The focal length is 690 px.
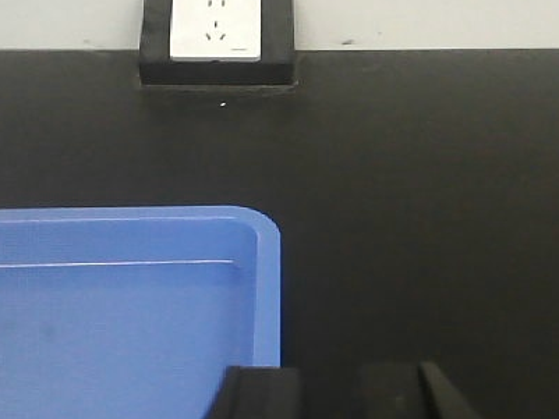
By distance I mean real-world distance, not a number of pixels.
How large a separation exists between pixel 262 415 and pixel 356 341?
12.41 inches

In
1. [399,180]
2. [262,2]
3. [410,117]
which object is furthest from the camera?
[262,2]

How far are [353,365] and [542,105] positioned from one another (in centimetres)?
35.4

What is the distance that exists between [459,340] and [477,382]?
3.0cm

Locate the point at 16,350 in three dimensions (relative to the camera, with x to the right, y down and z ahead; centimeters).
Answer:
(-14.4, 7.8, 39.0)

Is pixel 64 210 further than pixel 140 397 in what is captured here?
Yes

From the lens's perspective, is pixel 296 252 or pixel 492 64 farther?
pixel 492 64

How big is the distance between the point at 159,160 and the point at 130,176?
27 mm

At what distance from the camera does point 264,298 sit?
1.247 feet

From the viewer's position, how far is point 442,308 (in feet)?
1.373

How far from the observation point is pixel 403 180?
53.3 centimetres

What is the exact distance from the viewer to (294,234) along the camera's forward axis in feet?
1.588

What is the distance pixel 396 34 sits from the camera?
0.732 meters

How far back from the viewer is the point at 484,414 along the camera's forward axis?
0.361 m

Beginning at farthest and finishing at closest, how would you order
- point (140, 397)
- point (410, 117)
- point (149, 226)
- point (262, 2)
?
point (262, 2)
point (410, 117)
point (149, 226)
point (140, 397)

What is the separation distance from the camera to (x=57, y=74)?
684 mm

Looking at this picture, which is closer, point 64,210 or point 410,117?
point 64,210

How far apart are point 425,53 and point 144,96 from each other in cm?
29.2

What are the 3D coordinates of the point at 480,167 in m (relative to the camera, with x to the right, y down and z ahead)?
(0.161, -0.034, 0.543)

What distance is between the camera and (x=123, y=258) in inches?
17.39

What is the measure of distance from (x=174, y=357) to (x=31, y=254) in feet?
0.401

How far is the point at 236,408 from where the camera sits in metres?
0.096

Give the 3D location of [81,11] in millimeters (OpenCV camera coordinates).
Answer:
(-202, -203, 733)
